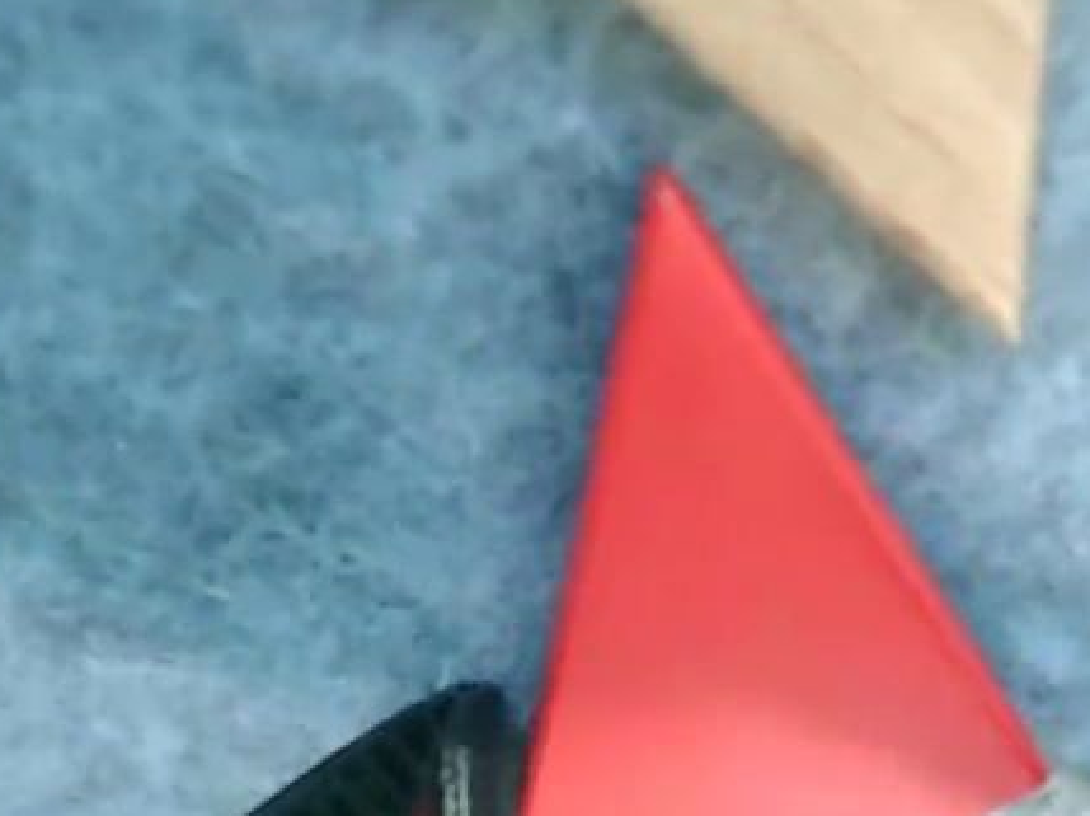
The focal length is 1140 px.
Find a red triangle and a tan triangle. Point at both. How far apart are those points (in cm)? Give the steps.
Red triangle: pixel (773, 715), depth ≈ 10.6 cm
Tan triangle: pixel (870, 19), depth ≈ 7.7 cm
Difference across the image ≈ 5.2 cm
Depth difference = 10.6 - 7.7 = 2.9 cm
Total distance = √(difference across the image² + depth difference²) = √(5.2² + 2.9²) = 6.0 cm
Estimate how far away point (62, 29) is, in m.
0.088
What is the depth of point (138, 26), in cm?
8.8
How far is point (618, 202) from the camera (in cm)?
9.2
